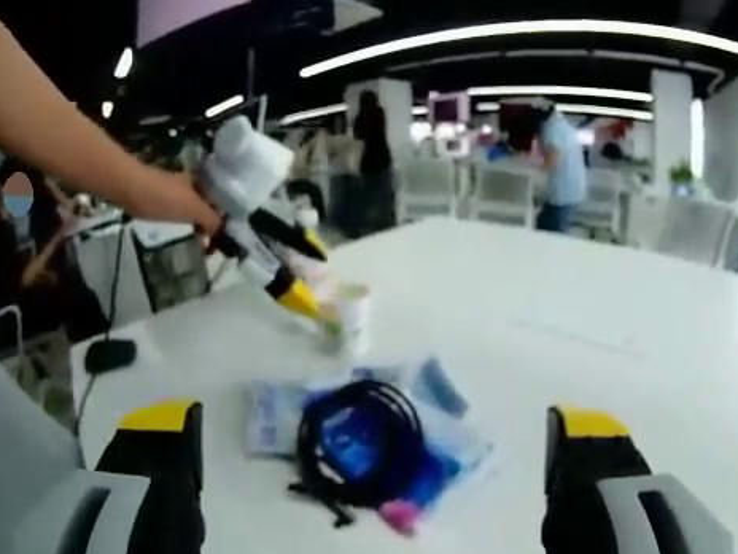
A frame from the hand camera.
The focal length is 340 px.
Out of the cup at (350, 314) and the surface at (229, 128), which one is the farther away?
Probably the cup at (350, 314).
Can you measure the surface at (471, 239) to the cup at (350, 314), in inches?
I'd say 24.1in.
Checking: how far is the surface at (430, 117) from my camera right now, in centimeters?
342.1cm, roughly.
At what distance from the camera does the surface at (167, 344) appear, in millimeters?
It's 462mm away.
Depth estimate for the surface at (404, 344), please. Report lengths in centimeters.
Roughly 45.5cm from the viewpoint.
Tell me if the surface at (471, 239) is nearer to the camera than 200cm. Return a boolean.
true
